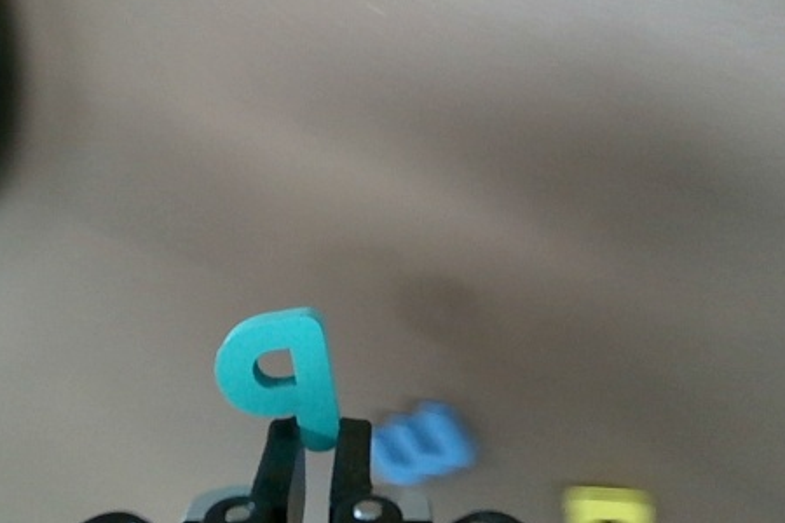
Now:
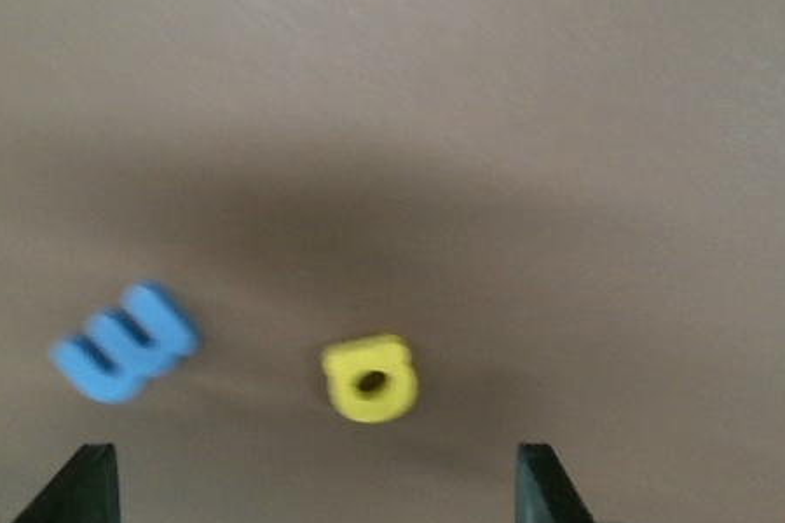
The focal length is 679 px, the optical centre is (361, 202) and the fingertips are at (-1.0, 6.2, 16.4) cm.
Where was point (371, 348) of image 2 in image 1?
[615, 501]
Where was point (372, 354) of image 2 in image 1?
[616, 506]
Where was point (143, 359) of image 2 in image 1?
[430, 463]
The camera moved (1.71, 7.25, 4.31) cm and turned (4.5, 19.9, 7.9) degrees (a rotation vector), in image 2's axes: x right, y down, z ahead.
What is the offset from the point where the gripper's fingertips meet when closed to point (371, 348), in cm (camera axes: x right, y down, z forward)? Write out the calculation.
Same point in image 1: (615, 501)
Lens distortion: small
Without the rotation = (615, 501) rotated by (-4.5, -19.9, -7.9) degrees = (413, 521)
Disparity in y = 521 - 348 = 173 px
Pixels from centre = 521 - 202 = 319 px
Depth = (focal length · move down - pixels from centre · move ahead) / disparity = (679 · 7.25 - 319 · 4.31) / 173 = (4922.75 - 1374.89) / 173 = 3547.86 / 173 = 20.5 cm
Right of the camera = (x - centre x) · depth / focal length = (371 - 361) · 20.5 / 679 = 0.3 cm
Down from the camera = (y - centre y) · depth / focal length = (348 - 202) · 20.5 / 679 = 4.4 cm
From the fingertips = (right, down, depth) - fingertips = (0.3, 4.4, 20.5) - (-1.0, 6.2, 16.4) = (1.3, -1.8, 4.1) cm
Is that point where the fingertips would close? no
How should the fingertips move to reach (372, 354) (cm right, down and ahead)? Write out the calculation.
Same point in image 1: (616, 506)
Lens distortion: small
Without the rotation = (616, 506) rotated by (-4.5, -19.9, -7.9) degrees = (415, 526)
Disparity in y = 526 - 354 = 172 px
Pixels from centre = 526 - 202 = 324 px
Depth = (focal length · move down - pixels from centre · move ahead) / disparity = (679 · 7.25 - 324 · 4.31) / 172 = (4922.75 - 1396.44) / 172 = 3526.31 / 172 = 20.5 cm
Right of the camera = (x - centre x) · depth / focal length = (372 - 361) · 20.5 / 679 = 0.3 cm
Down from the camera = (y - centre y) · depth / focal length = (354 - 202) · 20.5 / 679 = 4.6 cm
From the fingertips = (right, down, depth) - fingertips = (0.3, 4.6, 20.5) - (-1.0, 6.2, 16.4) = (1.3, -1.6, 4.1) cm
Is that point where the fingertips would close? no
